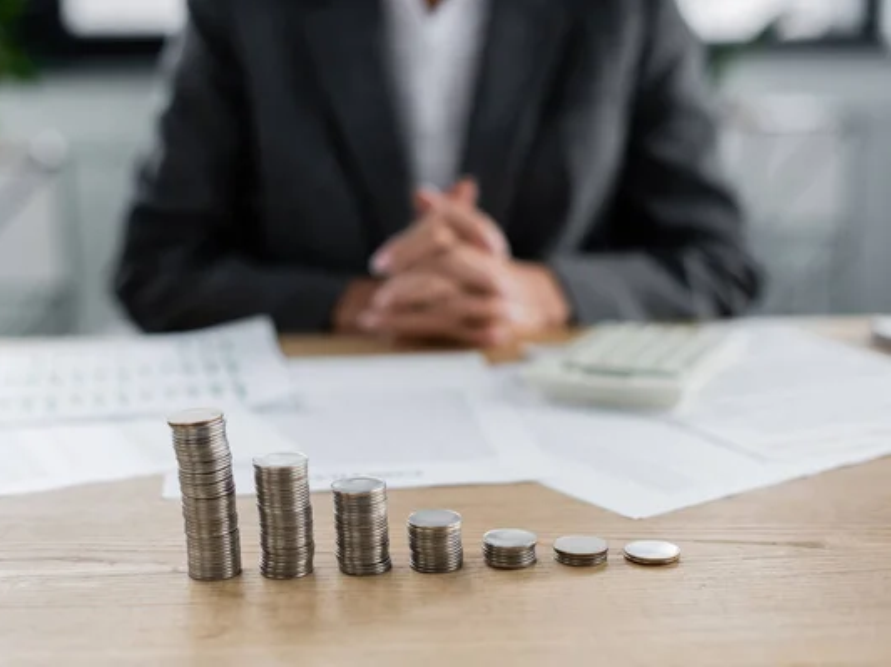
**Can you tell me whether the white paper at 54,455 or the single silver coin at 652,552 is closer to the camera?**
The single silver coin

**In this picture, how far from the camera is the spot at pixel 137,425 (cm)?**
~108 cm

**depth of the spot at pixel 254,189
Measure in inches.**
~60 in

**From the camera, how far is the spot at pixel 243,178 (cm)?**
~152 cm

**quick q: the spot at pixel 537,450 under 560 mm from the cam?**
No

